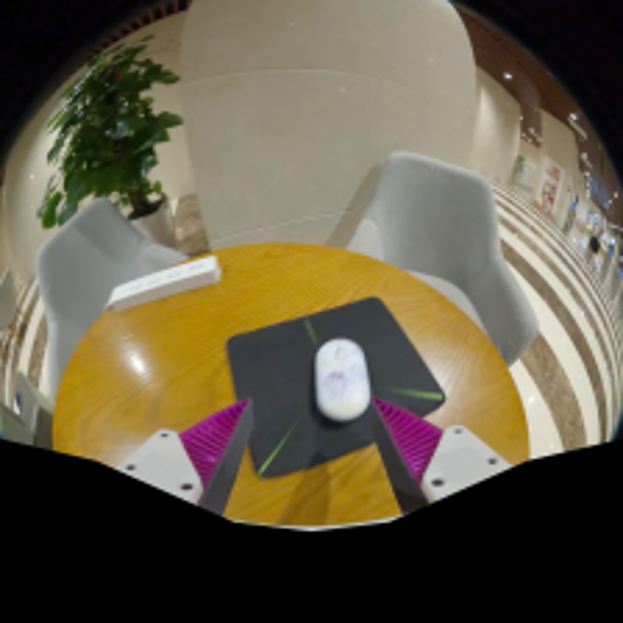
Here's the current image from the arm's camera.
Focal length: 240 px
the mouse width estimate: 5.9 cm
